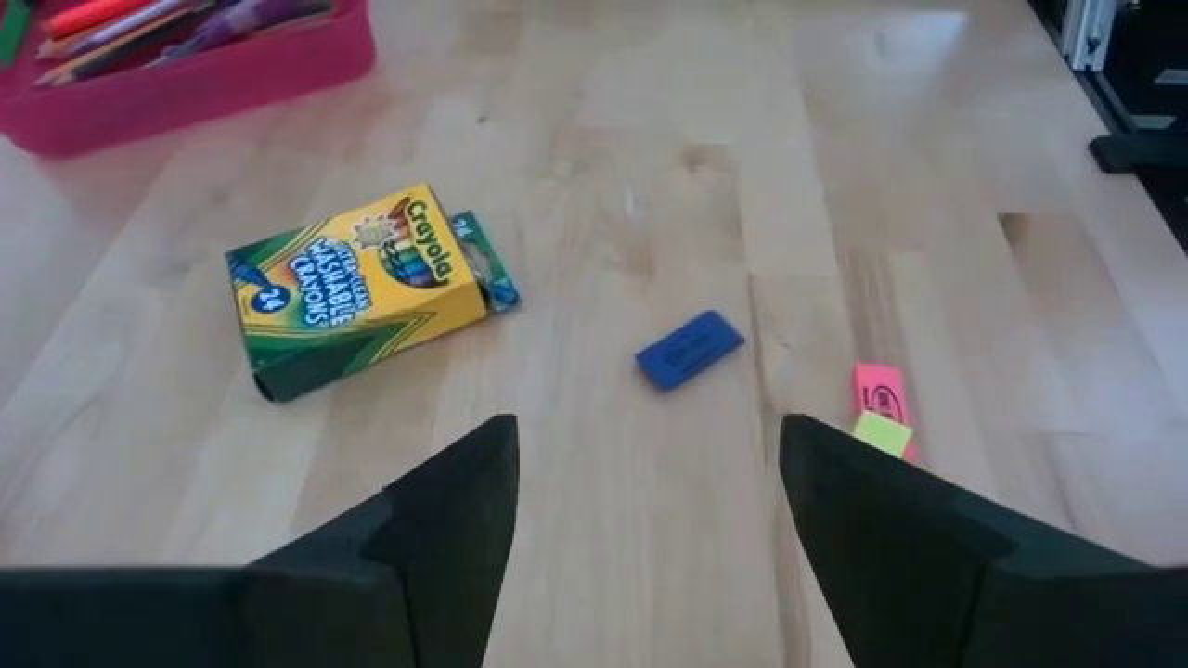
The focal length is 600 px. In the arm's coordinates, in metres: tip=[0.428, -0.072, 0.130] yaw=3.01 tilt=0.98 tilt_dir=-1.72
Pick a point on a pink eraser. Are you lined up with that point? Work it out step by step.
Pink eraser: at (880, 396)
Going straight down, the gripper lands at: (617, 607)
Offset right in the picture ~ 0.114 m
Offset up in the picture ~ 0.083 m
Picture right, in the arm's axes = (cos(yaw), sin(yaw)) = (cos(3.01), sin(3.01)) = (-0.991, 0.131)
Picture up, in the arm's axes = (-sin(yaw), cos(yaw)) = (-0.131, -0.991)
Move = offset right * picture right + offset up * picture up = 0.114 * (-0.991, 0.131) + 0.083 * (-0.131, -0.991) = (-0.124, -0.067) m
New position = tip + move = (0.428, -0.072) + (-0.124, -0.067) = (0.304, -0.139) m
Length of the move = sqrt((-0.124)**2 + (-0.067)**2) = 0.141 m
Lined up (within 0.02 m)? 0.141 >= 0.02, so no
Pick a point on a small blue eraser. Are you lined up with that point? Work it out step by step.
Small blue eraser: at (698, 344)
Going straight down, the gripper lands at: (617, 607)
Offset right in the picture ~ 0.038 m
Offset up in the picture ~ 0.109 m
Picture right, in the arm's axes = (cos(yaw), sin(yaw)) = (cos(3.01), sin(3.01)) = (-0.991, 0.131)
Picture up, in the arm's axes = (-sin(yaw), cos(yaw)) = (-0.131, -0.991)
Move = offset right * picture right + offset up * picture up = 0.038 * (-0.991, 0.131) + 0.109 * (-0.131, -0.991) = (-0.052, -0.103) m
New position = tip + move = (0.428, -0.072) + (-0.052, -0.103) = (0.376, -0.175) m
Length of the move = sqrt((-0.052)**2 + (-0.103)**2) = 0.115 m
Lined up (within 0.02 m)? 0.115 >= 0.02, so no
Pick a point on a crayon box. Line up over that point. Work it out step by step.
Crayon box: at (368, 281)
Going straight down, the gripper lands at: (617, 607)
Offset right in the picture ~ -0.109 m
Offset up in the picture ~ 0.127 m
Picture right, in the arm's axes = (cos(yaw), sin(yaw)) = (cos(3.01), sin(3.01)) = (-0.991, 0.131)
Picture up, in the arm's axes = (-sin(yaw), cos(yaw)) = (-0.131, -0.991)
Move = offset right * picture right + offset up * picture up = -0.109 * (-0.991, 0.131) + 0.127 * (-0.131, -0.991) = (0.091, -0.140) m
New position = tip + move = (0.428, -0.072) + (0.091, -0.140) = (0.519, -0.212) m
Length of the move = sqrt(0.091**2 + (-0.140)**2) = 0.167 m
Already lined up (within 0.02 m)? 0.167 >= 0.02, so no
